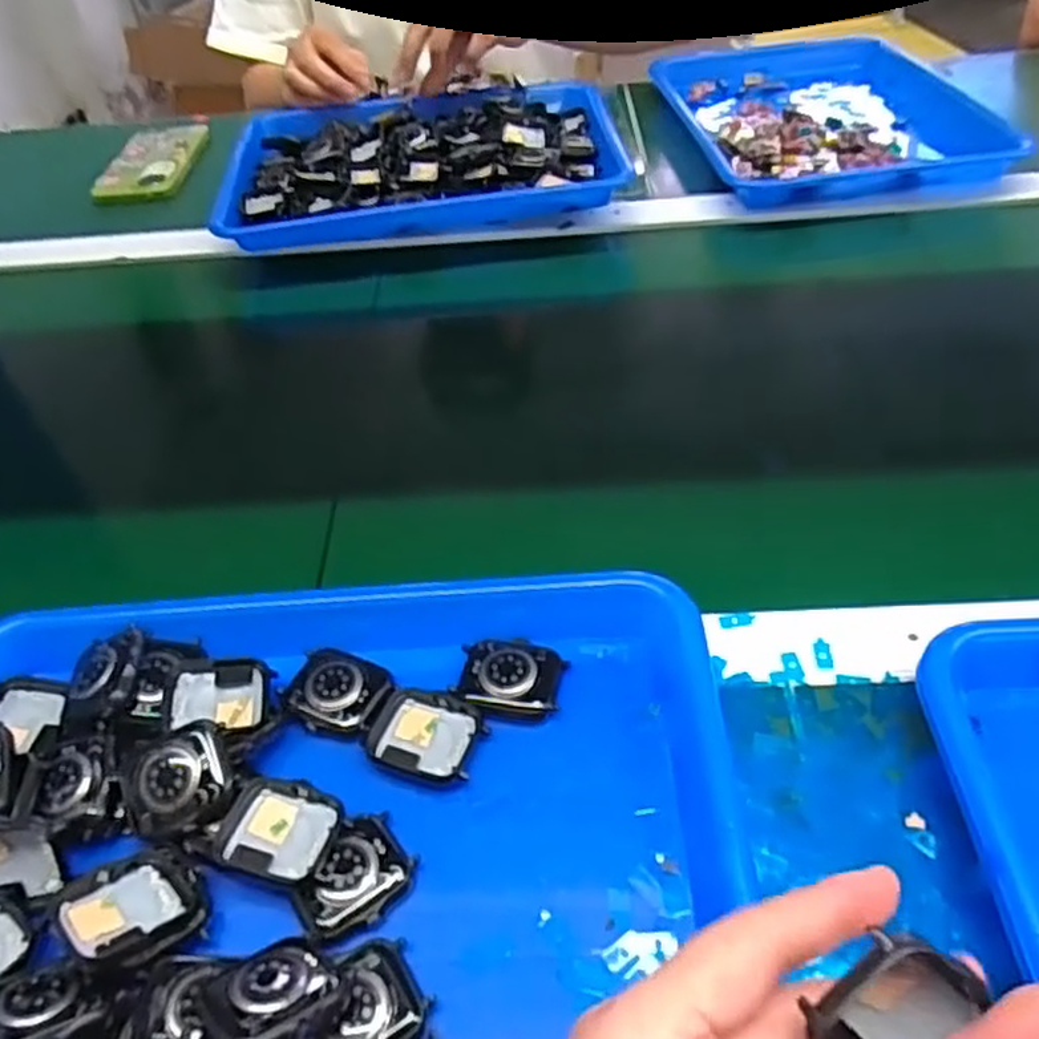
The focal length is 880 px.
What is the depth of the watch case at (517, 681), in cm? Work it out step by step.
Endpoints: (458, 681), (562, 680)
Physical size ≈ 4.6 cm
Size in the image = √((562 − 458)² + (681 − 680)²) = 104 px
Distance = focal length × physical size / size in the image = 880 × 4.6 / 104 = 38.9 cm
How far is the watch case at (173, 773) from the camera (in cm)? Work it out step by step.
Endpoints: (126, 805), (231, 767)
Physical size ≈ 4.4 cm
Size in the image = √((231 − 126)² + (805 − 767)²) = 112 px
Distance = focal length × physical size / size in the image = 880 × 4.4 / 112 = 34.6 cm
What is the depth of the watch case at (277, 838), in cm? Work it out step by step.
Endpoints: (301, 784), (256, 878)
Physical size ≈ 4.0 cm
Size in the image = √((301 − 256)² + (878 − 784)²) = 104 px
Distance = focal length × physical size / size in the image = 880 × 4.0 / 104 = 33.8 cm
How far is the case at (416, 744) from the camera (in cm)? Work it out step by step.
Endpoints: (374, 719), (472, 751)
Physical size ≈ 4.4 cm
Size in the image = √((472 − 374)² + (751 − 719)²) = 103 px
Distance = focal length × physical size / size in the image = 880 × 4.4 / 103 = 37.6 cm
